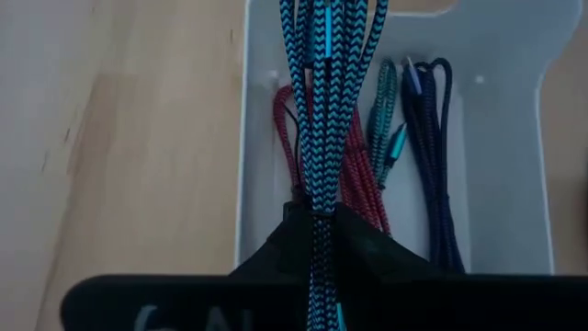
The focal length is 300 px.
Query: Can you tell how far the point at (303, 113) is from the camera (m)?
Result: Roughly 0.100 m
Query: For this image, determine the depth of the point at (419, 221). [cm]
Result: Roughly 19.9 cm
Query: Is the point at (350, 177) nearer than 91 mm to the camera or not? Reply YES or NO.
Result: NO
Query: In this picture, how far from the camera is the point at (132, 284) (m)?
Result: Roughly 0.034 m
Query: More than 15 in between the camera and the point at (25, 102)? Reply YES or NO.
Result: NO
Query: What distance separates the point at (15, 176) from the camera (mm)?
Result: Roughly 202 mm
